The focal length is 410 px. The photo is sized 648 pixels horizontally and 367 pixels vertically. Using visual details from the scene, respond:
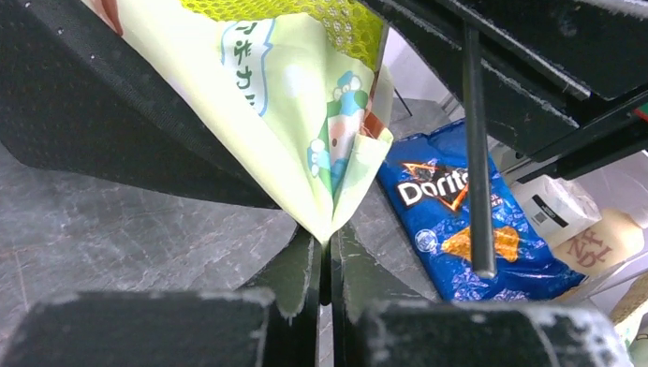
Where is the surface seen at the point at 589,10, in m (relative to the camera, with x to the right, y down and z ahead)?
(0.051, -0.033, 0.075)

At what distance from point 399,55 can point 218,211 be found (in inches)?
17.30

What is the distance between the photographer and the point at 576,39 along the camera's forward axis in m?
0.080

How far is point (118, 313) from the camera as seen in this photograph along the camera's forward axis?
0.109ft

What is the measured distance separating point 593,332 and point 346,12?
0.135m

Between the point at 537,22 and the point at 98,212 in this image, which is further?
the point at 98,212

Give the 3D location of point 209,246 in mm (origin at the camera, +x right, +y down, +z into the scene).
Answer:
(-109, 60, 389)

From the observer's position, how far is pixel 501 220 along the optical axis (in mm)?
519

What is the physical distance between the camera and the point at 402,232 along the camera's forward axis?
53.9cm

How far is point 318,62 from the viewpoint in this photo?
0.131 metres

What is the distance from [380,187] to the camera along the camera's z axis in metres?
0.574

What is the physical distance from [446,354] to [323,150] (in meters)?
0.092

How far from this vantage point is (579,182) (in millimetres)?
642

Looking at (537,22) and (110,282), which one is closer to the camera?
(537,22)

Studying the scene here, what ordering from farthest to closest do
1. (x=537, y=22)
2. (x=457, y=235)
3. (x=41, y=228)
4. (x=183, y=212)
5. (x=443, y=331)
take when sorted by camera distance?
(x=457, y=235)
(x=183, y=212)
(x=41, y=228)
(x=537, y=22)
(x=443, y=331)

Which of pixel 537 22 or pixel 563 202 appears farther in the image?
pixel 563 202

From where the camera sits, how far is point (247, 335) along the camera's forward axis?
0.032 m

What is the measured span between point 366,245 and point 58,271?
0.311 meters

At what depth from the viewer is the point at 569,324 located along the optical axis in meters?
0.032

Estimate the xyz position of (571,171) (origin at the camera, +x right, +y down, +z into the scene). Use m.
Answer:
(0.073, -0.003, 0.117)

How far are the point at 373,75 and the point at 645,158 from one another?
628 mm

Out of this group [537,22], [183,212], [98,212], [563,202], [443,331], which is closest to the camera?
[443,331]
